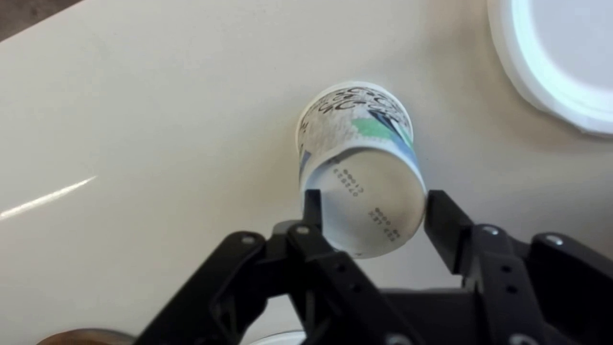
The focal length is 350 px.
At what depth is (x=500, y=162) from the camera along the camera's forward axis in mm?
287

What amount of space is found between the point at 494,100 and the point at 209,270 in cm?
25.5

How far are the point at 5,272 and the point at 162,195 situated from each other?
0.624 feet

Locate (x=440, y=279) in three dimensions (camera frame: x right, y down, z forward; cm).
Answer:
(12.4, 9.9, 32.9)

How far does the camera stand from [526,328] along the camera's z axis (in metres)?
0.072

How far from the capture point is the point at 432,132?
0.281 metres

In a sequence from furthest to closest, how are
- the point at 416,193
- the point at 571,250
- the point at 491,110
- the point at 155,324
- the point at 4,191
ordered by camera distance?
1. the point at 4,191
2. the point at 491,110
3. the point at 416,193
4. the point at 571,250
5. the point at 155,324

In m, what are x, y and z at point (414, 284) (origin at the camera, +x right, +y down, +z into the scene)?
(0.100, 0.105, 0.333)

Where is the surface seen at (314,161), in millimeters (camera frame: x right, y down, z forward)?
(3, -6, 170)

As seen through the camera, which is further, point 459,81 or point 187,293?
point 459,81

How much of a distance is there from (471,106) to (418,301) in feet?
0.728

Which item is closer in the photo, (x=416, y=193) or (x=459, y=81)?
(x=416, y=193)

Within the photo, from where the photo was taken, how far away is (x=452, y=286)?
331 mm

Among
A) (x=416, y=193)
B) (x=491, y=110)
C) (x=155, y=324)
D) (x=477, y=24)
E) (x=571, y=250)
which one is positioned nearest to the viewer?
(x=155, y=324)

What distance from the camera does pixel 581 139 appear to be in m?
0.277

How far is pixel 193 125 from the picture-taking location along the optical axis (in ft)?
0.940

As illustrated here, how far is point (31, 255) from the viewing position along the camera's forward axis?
0.338 metres

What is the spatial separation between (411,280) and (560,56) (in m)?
0.218

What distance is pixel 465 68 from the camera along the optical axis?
0.863 feet

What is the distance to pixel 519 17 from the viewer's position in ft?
0.795

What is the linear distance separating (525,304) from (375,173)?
89 millimetres

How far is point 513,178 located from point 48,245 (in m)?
0.423

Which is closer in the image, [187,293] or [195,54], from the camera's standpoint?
[187,293]
